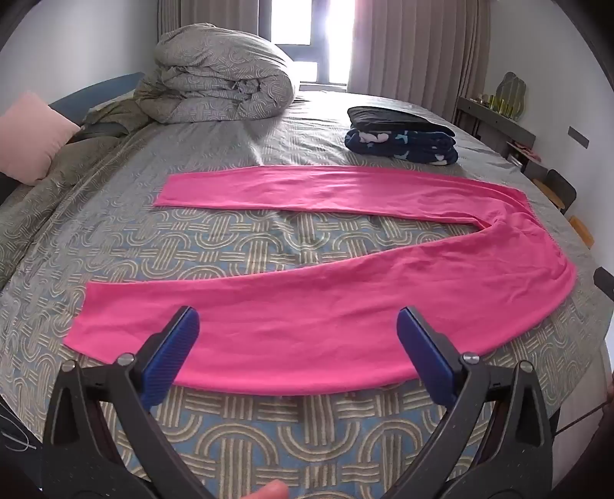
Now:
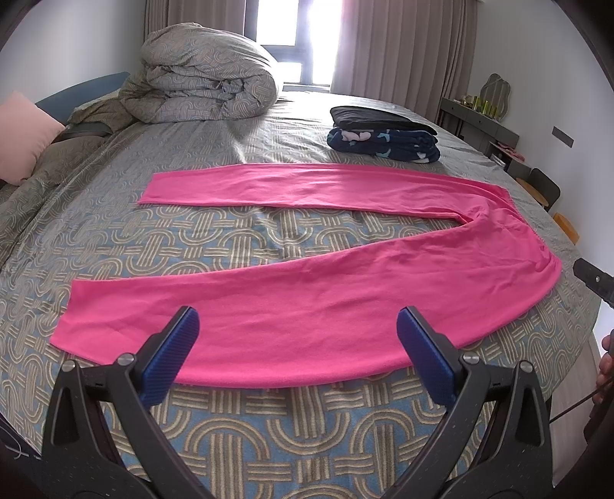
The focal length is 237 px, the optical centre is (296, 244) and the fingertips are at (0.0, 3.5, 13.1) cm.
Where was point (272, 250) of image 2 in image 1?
[289, 255]
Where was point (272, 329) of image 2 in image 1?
[286, 337]
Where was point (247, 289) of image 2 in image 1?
[262, 296]
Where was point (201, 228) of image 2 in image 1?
[217, 231]
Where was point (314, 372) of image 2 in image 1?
[326, 381]
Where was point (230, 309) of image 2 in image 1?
[244, 315]
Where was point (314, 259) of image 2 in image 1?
[331, 265]
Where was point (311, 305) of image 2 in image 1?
[326, 313]
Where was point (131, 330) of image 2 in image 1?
[145, 334]
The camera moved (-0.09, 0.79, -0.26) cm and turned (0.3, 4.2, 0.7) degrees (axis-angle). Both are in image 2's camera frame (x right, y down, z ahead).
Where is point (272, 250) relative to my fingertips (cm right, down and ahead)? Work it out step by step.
Same point in image 1: (289, 255)
Lens distortion: small
Without the rotation = (289, 255) rotated by (-0.3, -4.2, -0.7) degrees = (272, 256)
Shift in y = 256 − 250 = 6 px, too small to triangulate
Estimated depth ≈ 28.8 cm
Right of the camera = (x − centre x) × depth ÷ focal length = (272 − 296) × 28.8 ÷ 237 = -2.9 cm
Down from the camera = (y − centre y) × depth ÷ focal length = (250 − 244) × 28.8 ÷ 237 = 0.7 cm
From the fingertips = (right, down, depth) − fingertips = (-2.9, 0.7, 28.8) − (0.0, 3.5, 13.1) = (-2.9, -2.8, 15.7) cm
Between the fingers? no
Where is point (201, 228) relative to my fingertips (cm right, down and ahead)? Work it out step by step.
Same point in image 1: (217, 231)
Lens distortion: small
Without the rotation = (217, 231) rotated by (-0.3, -4.2, -0.7) degrees = (197, 233)
Shift in y = 233 − 228 = 5 px, too small to triangulate
Estimated depth ≈ 31.4 cm
Right of the camera ≈ -13.3 cm
Down from the camera ≈ -2.3 cm
From the fingertips = (right, down, depth) − fingertips = (-13.3, -2.3, 31.4) − (0.0, 3.5, 13.1) = (-13.3, -5.8, 18.3) cm
Between the fingers? no
